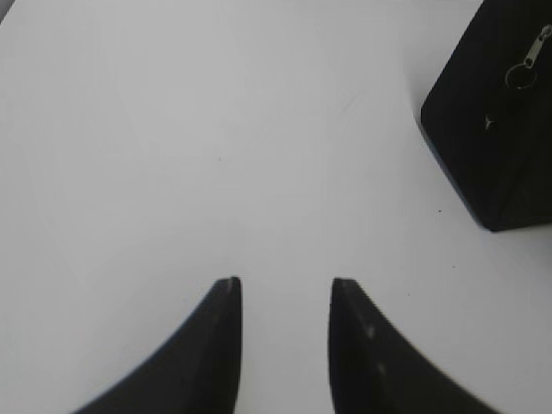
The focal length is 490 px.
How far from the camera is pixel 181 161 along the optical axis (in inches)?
17.26

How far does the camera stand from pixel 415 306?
0.359 meters

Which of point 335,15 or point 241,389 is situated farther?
point 335,15

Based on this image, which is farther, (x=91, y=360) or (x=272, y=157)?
(x=272, y=157)

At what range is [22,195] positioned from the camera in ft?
1.316

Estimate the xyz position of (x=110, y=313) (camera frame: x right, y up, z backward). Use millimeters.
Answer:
(-113, -73, -340)

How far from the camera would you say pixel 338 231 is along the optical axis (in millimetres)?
398

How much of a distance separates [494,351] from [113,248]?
28.3 cm

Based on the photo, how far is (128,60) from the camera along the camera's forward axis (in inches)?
21.07

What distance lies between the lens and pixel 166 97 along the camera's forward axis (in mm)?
496

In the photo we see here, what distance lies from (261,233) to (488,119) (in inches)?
7.86

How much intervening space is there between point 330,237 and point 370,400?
319mm

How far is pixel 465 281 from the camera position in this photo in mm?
376

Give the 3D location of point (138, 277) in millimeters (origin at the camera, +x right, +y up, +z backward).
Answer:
(-100, -51, -359)

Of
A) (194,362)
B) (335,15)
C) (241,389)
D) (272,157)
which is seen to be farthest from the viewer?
(335,15)

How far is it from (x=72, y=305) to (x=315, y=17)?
1.524ft

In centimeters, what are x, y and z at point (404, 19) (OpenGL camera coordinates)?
(17.0, 24.8, -63.7)

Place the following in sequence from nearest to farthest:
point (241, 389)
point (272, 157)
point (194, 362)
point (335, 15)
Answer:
point (194, 362) → point (241, 389) → point (272, 157) → point (335, 15)

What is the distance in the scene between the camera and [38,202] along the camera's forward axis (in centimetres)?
39.8

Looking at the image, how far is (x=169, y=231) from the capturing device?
38.7cm

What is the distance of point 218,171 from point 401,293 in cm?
18.6

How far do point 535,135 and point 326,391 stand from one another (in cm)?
22.7
